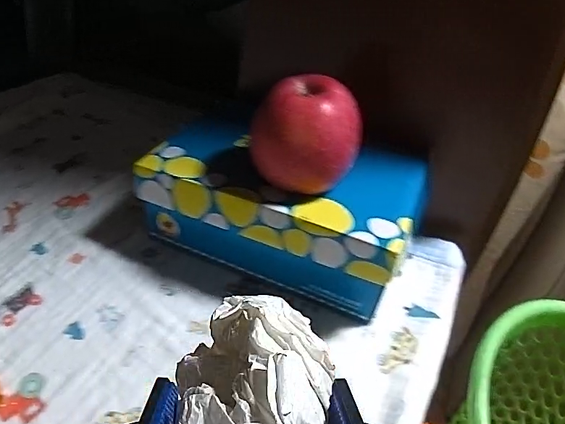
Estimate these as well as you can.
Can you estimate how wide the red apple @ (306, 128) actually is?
3.2 in
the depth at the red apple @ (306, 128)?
11.3 in
